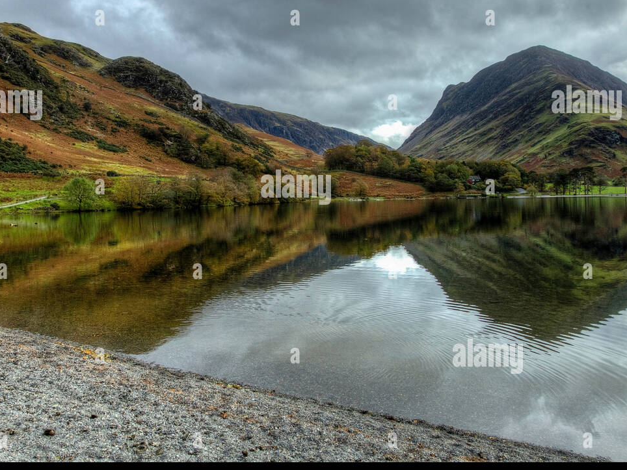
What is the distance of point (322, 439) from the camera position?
8.70m

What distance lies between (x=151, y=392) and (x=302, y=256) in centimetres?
2695

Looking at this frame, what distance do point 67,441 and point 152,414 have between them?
6.35 feet

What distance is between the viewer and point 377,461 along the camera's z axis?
7750 mm

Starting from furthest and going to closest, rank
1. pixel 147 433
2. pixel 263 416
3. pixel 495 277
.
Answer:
1. pixel 495 277
2. pixel 263 416
3. pixel 147 433

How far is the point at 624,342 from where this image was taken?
1626 cm

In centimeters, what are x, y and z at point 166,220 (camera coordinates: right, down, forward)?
(-2693, -275, 7300)

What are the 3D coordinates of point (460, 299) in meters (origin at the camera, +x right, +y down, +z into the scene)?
(7.98, 3.50, 22.90)

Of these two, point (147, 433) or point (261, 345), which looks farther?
point (261, 345)

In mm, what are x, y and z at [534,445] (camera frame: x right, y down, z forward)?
(4983, 4766, 9698)

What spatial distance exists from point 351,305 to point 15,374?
49.2 feet

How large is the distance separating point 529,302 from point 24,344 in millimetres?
22918

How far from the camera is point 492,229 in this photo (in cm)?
5746

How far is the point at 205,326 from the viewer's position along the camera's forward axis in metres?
18.1

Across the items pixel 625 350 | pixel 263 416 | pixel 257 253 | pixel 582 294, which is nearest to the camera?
pixel 263 416

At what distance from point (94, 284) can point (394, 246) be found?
28.5 meters

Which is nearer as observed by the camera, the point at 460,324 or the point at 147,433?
the point at 147,433

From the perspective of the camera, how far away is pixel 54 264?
30.7 meters

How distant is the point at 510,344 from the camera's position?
16.2 meters

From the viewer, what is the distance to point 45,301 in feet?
69.6

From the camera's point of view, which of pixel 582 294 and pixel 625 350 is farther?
pixel 582 294

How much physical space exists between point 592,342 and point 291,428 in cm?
1327

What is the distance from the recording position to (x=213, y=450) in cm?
773
